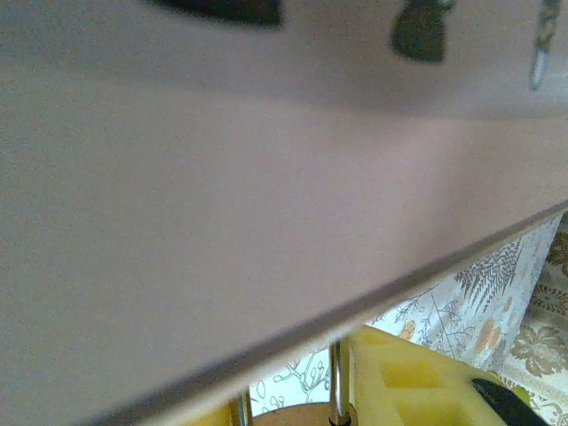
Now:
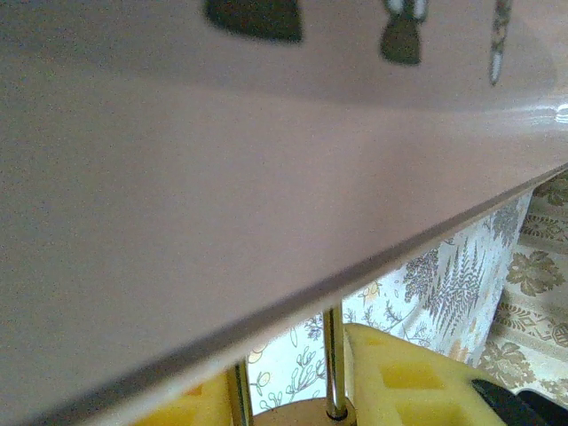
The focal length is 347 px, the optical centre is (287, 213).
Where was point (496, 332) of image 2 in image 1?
[532, 315]
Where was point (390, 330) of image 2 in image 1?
[417, 300]
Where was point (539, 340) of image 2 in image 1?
out of view
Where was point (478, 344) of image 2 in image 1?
[512, 326]
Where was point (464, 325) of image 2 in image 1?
[498, 303]
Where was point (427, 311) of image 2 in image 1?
[459, 282]
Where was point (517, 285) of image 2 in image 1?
[558, 266]
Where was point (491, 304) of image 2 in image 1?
[528, 284]
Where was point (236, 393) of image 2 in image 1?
on the gripper
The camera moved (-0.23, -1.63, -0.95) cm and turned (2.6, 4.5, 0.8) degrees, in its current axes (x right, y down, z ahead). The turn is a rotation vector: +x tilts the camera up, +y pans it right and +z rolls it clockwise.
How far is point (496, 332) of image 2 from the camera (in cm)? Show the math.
In image 1: (532, 315)
Lens distortion: small
Without the rotation = (532, 315) rotated by (-2.6, -4.5, -0.8) degrees = (498, 324)
Disparity in y = 324 - 332 = -8 px, too small to triangulate
Depth by eye ≈ 50.8 cm
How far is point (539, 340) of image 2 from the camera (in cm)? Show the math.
In image 1: out of view, so can't triangulate
Depth by eye ≈ 47.4 cm
